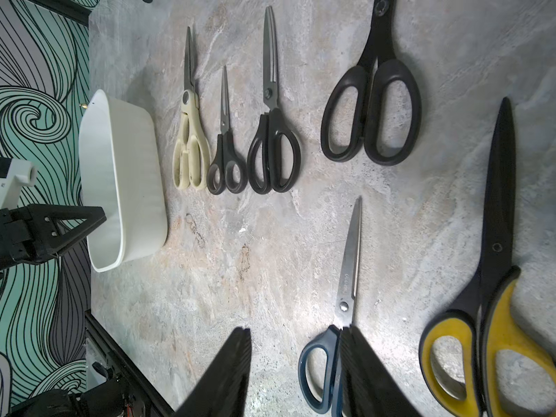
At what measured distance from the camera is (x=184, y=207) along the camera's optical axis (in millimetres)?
340

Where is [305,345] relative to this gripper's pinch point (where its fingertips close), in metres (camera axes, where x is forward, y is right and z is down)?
(0.110, 0.019, 0.062)

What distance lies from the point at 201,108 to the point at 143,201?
0.486 feet

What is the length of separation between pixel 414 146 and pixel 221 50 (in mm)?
241

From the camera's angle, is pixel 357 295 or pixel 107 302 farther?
pixel 107 302

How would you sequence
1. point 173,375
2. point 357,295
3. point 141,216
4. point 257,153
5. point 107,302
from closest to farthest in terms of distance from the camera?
point 357,295 < point 257,153 < point 141,216 < point 173,375 < point 107,302

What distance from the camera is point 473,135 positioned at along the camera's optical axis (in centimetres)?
13.1

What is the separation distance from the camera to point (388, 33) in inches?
5.98

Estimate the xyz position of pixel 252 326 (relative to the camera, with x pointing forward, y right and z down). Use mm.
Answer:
(258, -26, 120)

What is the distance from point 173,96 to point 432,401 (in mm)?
425

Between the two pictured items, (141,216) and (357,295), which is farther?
(141,216)

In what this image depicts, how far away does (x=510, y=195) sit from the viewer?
0.119 metres

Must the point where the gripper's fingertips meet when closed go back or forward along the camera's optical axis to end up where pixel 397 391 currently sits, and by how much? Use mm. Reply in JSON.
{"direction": "back", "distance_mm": 32}

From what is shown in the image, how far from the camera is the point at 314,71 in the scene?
0.641 feet

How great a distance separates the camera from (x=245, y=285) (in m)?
0.262

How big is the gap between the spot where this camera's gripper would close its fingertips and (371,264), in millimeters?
101

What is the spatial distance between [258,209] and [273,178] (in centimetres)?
4.2

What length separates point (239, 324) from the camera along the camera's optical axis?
27.2 cm

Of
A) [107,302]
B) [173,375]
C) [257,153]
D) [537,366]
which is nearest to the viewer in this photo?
[537,366]

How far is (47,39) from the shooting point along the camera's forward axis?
58.7 centimetres

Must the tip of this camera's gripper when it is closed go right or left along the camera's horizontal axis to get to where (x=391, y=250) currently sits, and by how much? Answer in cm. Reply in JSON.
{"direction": "right", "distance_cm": 7.5}

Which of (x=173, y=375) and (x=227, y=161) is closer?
(x=227, y=161)

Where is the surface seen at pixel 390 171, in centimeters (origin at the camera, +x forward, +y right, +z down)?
(16.1, 8.0, -2.4)

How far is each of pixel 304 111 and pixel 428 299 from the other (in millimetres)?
164

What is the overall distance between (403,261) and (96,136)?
0.514 m

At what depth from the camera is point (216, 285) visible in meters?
0.298

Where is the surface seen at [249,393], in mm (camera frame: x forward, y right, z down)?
(266, -31, 193)
